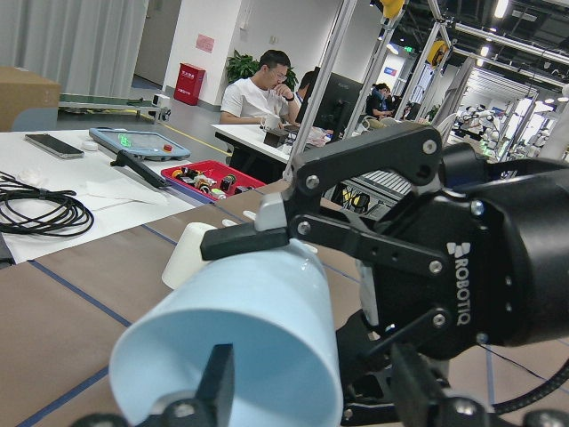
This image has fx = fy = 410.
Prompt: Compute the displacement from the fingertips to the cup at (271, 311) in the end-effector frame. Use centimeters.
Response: 1.7 to the left / 3.1 up / 2.9 back

